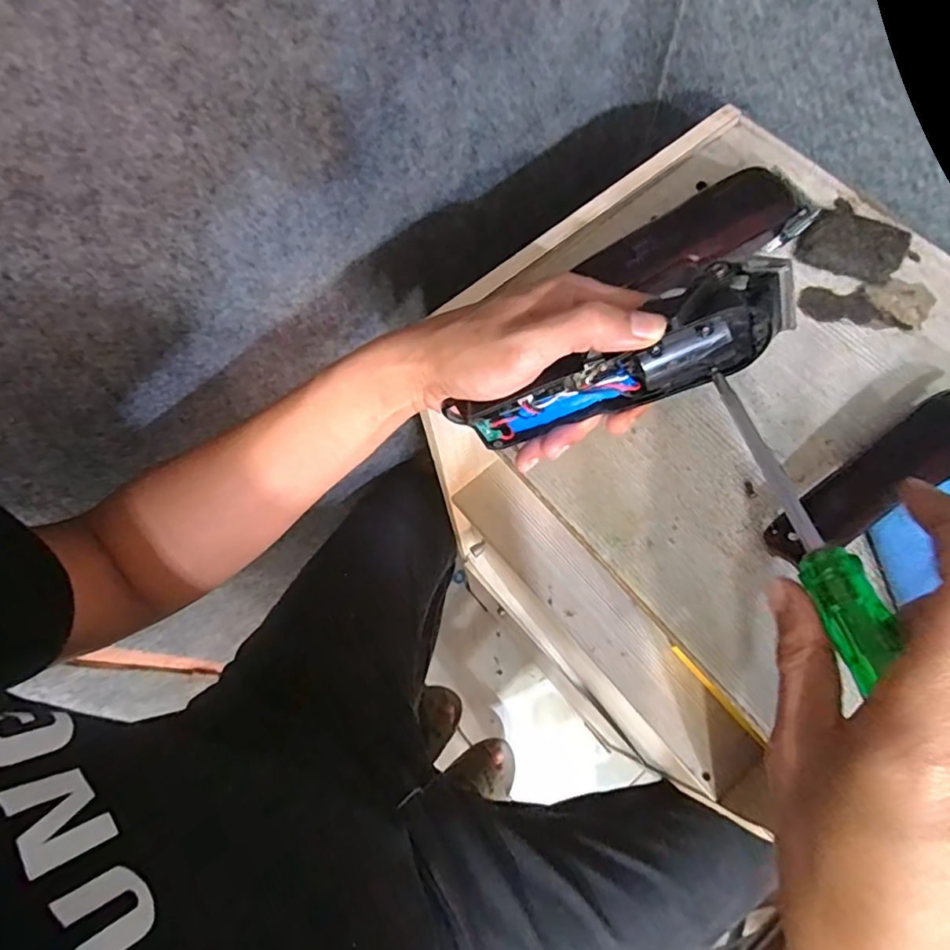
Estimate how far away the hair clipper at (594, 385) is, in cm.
29.3
